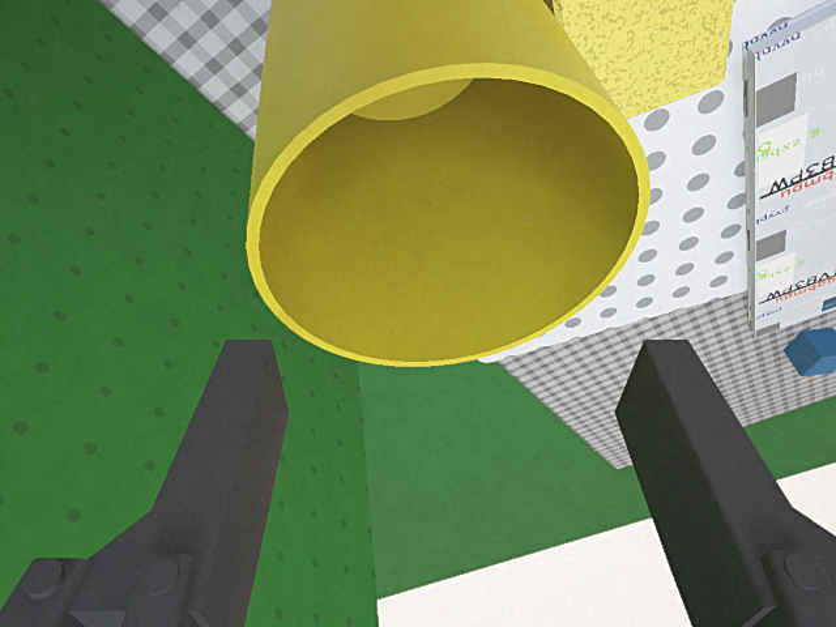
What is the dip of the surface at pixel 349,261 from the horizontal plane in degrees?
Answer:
89
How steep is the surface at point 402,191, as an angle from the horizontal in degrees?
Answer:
89
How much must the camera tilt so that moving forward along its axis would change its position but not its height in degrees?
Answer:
38
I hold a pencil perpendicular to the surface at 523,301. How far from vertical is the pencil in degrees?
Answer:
90
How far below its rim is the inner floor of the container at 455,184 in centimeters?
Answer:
12
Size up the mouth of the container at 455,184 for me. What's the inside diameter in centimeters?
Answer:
8
